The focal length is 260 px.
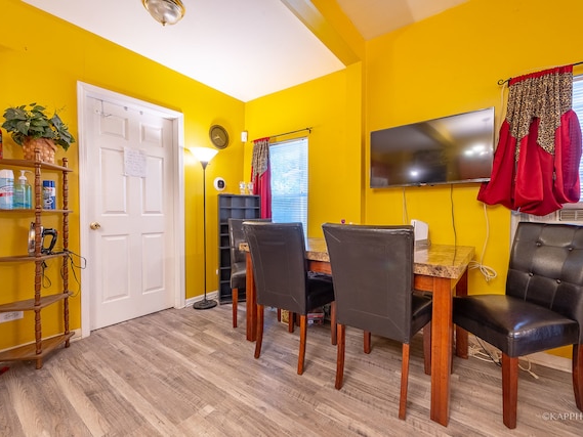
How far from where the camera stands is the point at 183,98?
3003 millimetres

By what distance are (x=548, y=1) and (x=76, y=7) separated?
3.45 metres

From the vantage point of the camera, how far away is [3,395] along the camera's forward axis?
1562 mm

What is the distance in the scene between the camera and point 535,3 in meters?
1.82

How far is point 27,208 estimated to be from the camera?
1859 mm

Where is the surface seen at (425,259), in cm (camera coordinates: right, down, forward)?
(76, 23, 145)

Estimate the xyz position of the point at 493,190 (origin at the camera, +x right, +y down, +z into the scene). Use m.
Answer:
(1.50, -0.21, 1.90)

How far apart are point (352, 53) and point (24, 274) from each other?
3302 millimetres

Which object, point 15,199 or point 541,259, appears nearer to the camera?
point 541,259

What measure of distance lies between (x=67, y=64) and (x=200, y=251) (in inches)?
81.4

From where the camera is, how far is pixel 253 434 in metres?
1.26

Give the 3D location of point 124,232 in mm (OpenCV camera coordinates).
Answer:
(-1627, 139, 2592)

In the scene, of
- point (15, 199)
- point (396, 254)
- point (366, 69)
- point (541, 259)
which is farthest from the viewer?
point (366, 69)

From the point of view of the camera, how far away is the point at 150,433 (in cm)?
128

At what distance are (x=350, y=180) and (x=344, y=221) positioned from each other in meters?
0.44

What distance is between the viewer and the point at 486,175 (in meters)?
1.92

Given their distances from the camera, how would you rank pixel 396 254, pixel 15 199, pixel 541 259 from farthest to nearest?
pixel 15 199
pixel 541 259
pixel 396 254

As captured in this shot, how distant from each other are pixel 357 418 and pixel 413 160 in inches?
76.1

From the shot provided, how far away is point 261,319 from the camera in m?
1.91

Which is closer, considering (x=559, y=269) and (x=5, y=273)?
(x=559, y=269)

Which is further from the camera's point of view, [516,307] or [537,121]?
[537,121]

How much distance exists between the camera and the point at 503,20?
1945 millimetres

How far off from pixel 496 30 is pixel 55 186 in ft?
12.0
